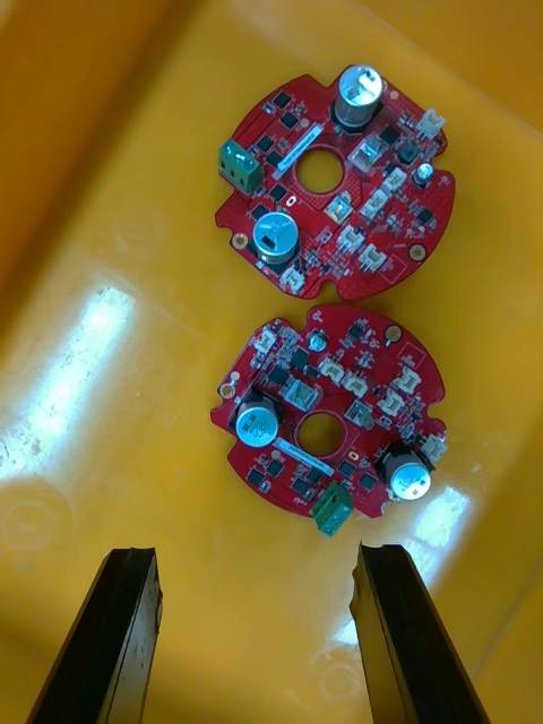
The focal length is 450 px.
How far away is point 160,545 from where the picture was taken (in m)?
0.188

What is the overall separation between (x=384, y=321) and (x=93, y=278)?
0.381 feet

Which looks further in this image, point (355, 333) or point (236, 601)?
point (236, 601)

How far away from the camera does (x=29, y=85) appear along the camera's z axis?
13.0 cm

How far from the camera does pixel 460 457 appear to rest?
0.196 metres

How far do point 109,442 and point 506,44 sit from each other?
0.215m

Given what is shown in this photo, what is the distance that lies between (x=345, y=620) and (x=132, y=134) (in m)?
0.227

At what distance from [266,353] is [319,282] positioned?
0.034 meters

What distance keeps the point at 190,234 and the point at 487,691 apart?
24.2cm

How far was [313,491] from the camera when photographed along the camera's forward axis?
187 mm

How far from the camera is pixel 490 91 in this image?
182 mm

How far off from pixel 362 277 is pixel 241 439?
7.7cm

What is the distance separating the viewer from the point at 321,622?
0.646 feet

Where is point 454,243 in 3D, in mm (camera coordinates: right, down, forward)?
(82, -46, 188)

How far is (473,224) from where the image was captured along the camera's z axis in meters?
0.188

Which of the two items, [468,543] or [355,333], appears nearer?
[355,333]

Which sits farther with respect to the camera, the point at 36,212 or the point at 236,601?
the point at 236,601

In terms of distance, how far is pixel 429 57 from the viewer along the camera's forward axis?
18.1cm

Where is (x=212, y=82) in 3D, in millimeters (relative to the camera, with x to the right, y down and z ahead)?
(-19, -108, 176)

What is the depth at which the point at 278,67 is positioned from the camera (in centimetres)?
17.7

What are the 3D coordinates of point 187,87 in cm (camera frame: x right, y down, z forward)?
(-2.9, -10.5, 17.6)
